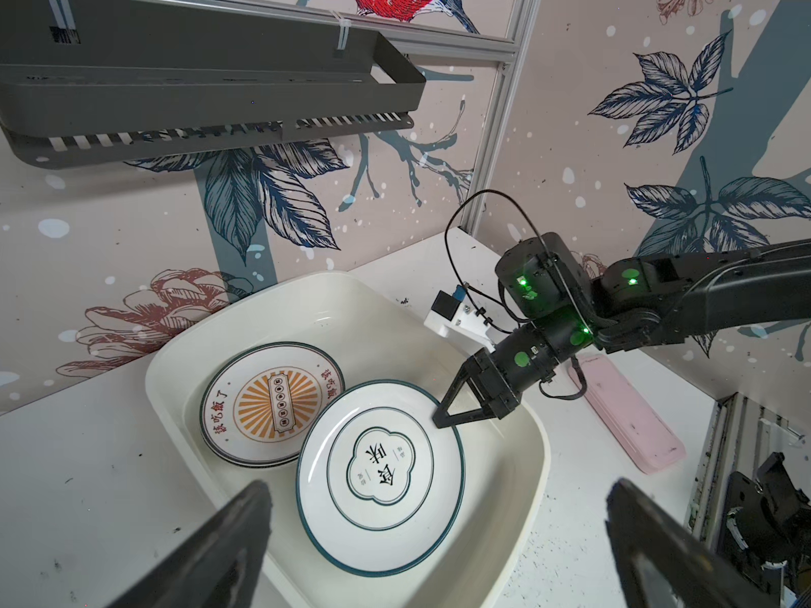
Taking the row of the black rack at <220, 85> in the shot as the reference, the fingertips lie below it.
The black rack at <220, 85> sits 11.6 inches from the camera.
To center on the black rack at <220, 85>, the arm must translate left.
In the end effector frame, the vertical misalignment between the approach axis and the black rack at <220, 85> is 4.2 inches up.
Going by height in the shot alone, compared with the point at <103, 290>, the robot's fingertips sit lower.
